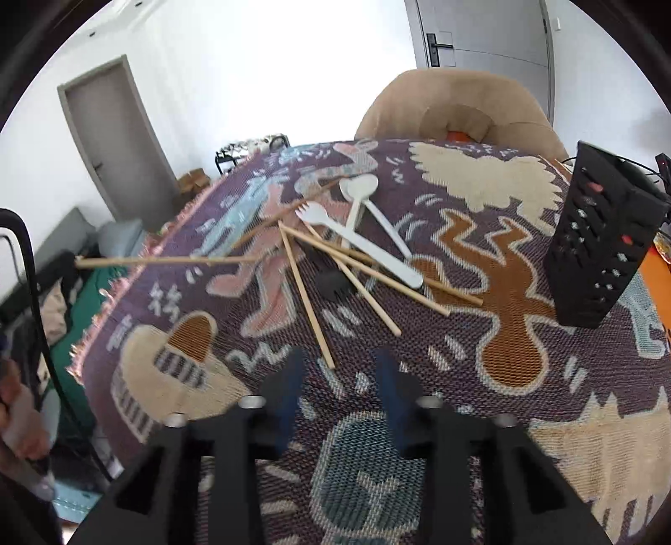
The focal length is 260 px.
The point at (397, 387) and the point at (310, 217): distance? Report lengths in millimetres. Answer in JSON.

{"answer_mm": 233}

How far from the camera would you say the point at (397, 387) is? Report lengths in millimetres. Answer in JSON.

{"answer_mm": 87}

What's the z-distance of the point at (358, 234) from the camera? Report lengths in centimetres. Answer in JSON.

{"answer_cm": 26.1}

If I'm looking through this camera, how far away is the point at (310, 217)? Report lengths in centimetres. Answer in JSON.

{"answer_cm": 28.2}

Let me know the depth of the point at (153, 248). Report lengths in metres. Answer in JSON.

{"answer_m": 0.350}

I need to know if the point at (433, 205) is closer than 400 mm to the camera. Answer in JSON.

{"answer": true}

